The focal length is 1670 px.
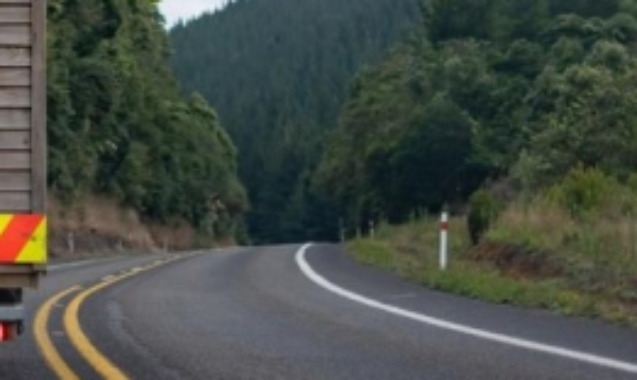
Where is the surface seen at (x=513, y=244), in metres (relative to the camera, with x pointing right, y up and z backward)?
(3.10, -0.87, -27.00)

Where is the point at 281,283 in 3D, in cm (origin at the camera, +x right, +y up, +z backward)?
(-56, -142, -2550)

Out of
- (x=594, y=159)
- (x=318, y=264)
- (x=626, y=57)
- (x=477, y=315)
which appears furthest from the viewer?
(x=626, y=57)

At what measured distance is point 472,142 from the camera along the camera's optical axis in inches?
3031

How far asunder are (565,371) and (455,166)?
221ft

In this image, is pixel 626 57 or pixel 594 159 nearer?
pixel 594 159

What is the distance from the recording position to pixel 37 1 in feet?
35.5

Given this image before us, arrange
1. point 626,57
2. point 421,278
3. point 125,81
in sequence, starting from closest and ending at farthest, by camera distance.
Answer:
point 421,278, point 626,57, point 125,81

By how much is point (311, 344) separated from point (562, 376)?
3.13m

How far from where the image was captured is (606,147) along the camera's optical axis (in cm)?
4294

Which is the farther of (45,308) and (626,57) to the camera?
(626,57)

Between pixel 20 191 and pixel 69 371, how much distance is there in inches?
56.2

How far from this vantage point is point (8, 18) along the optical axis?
35.6ft

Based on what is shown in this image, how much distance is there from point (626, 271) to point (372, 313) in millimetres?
4044

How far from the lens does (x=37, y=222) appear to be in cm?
1074

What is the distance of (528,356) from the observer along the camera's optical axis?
12735 mm

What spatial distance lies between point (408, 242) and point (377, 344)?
2824 cm

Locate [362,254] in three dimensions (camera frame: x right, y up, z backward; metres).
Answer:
(1.01, -1.49, -39.02)

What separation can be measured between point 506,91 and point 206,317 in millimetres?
62792

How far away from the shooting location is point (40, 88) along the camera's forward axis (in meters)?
10.7

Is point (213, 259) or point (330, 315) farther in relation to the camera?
point (213, 259)

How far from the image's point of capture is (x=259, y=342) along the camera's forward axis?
14.1m

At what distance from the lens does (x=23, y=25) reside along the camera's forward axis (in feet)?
35.6
